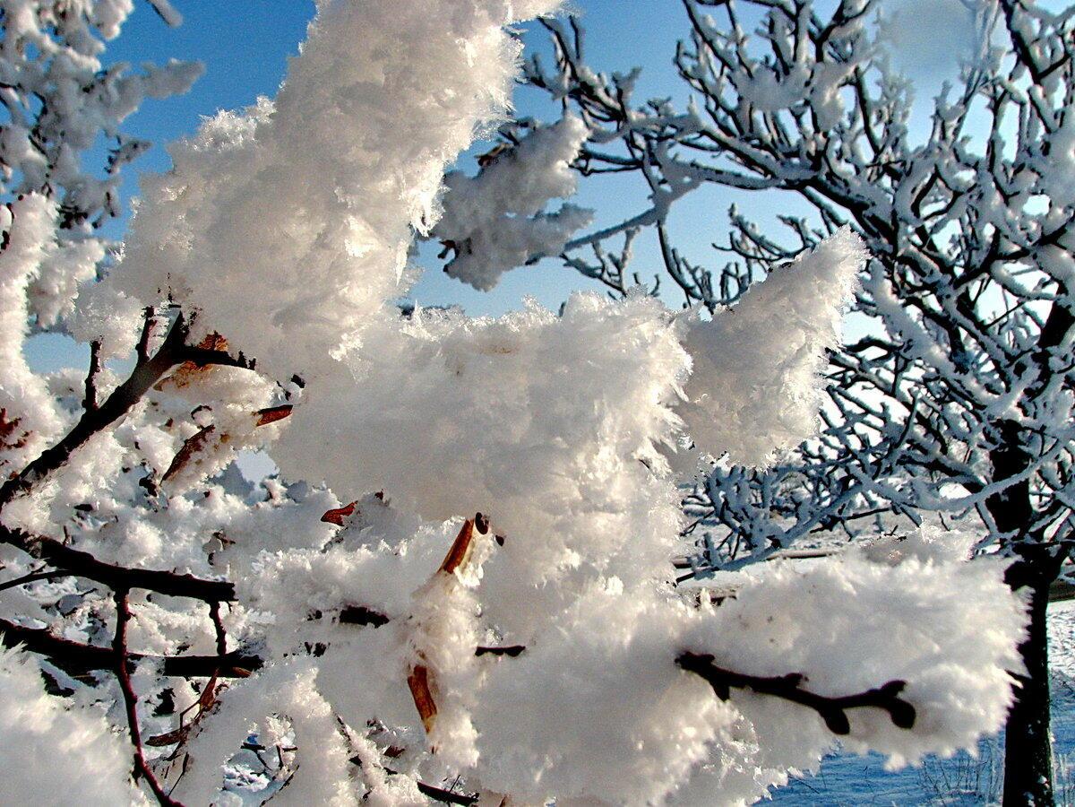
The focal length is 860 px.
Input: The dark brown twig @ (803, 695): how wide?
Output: 7 millimeters
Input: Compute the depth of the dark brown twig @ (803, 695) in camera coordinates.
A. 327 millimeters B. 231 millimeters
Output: B
